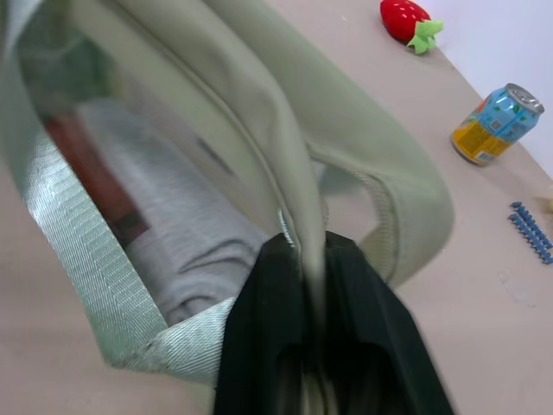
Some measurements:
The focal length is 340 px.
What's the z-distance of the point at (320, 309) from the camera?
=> 3 inches
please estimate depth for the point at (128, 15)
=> 4 inches
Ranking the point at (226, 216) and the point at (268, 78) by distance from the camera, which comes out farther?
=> the point at (226, 216)
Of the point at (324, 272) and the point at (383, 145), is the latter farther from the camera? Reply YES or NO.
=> YES
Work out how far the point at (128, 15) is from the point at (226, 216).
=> 3 inches
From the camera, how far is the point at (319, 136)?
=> 4 inches
